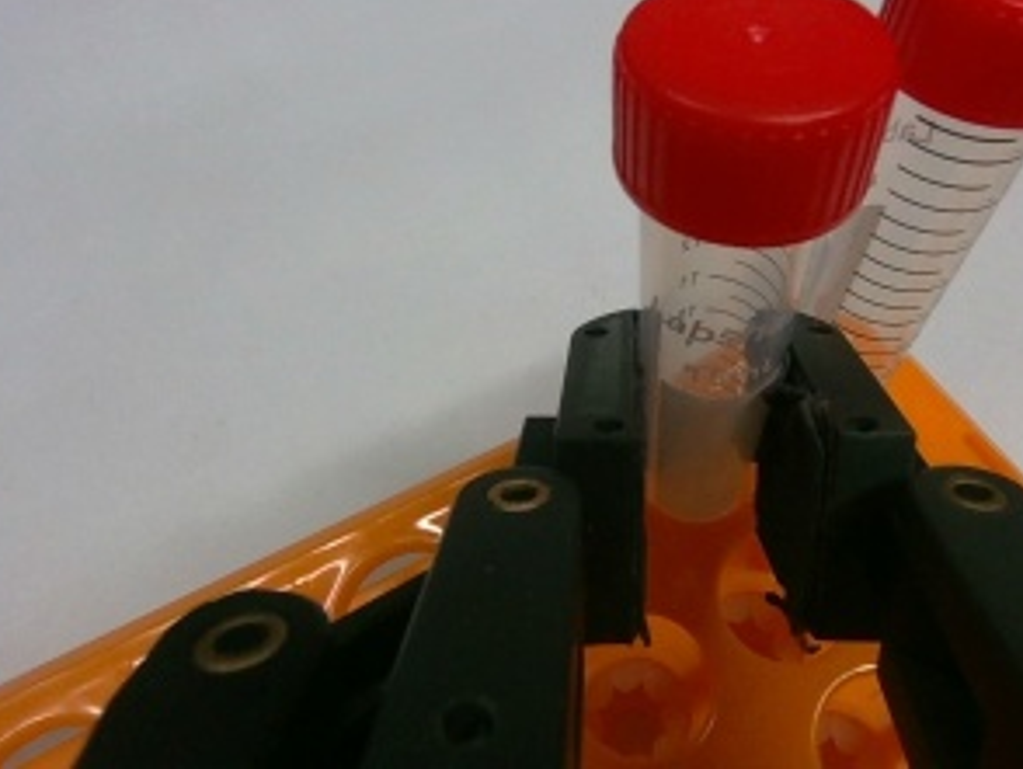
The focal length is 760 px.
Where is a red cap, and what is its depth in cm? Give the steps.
Pixel: (756, 57)
Endpoints: (617, 109), (889, 109)
Size in the image = 889 − 617 = 272 px
Physical size ≈ 1.6 cm
Depth = focal length × physical size ÷ size in the image = 760 × 1.6 ÷ 272 = 4.5 cm
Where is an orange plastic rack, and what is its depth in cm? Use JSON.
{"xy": [718, 697], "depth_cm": 9.5}
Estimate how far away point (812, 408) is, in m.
0.079
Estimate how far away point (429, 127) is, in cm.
22.2
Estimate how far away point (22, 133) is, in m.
0.215
